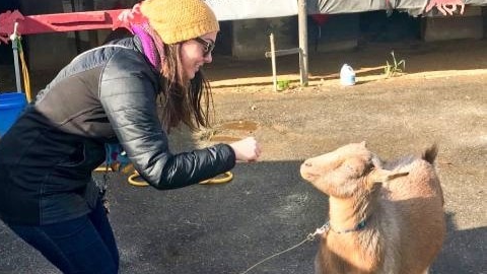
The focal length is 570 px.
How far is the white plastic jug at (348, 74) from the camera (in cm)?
1003.1
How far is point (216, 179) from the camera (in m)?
5.887
